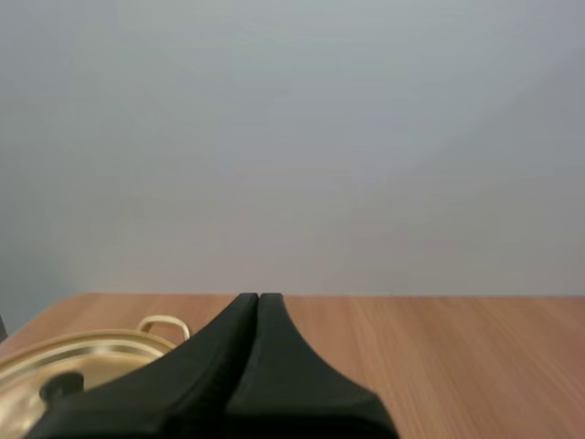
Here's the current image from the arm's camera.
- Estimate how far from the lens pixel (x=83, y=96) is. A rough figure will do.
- 43 centimeters
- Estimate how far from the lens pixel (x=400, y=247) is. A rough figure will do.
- 50 centimeters
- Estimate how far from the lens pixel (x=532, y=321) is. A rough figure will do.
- 45 centimeters
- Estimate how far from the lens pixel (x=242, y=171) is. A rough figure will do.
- 47 centimeters
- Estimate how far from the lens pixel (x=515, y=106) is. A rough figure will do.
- 44 centimeters
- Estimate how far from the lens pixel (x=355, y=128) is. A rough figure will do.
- 45 centimeters
